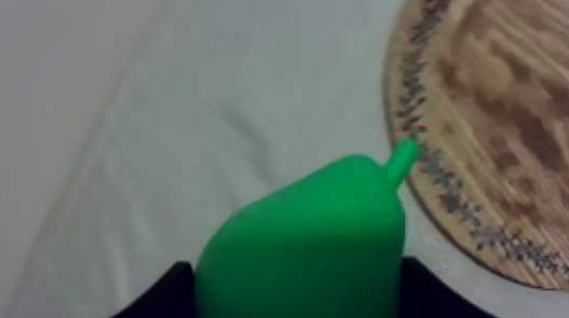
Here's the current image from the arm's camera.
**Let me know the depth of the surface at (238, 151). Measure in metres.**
0.391 m

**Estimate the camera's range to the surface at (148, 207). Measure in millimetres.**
423 mm

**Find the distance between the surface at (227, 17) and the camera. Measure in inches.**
16.0 in

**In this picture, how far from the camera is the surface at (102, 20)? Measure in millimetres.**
375 mm

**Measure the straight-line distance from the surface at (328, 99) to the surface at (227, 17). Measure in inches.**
5.6 in

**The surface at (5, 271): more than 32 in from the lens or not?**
no

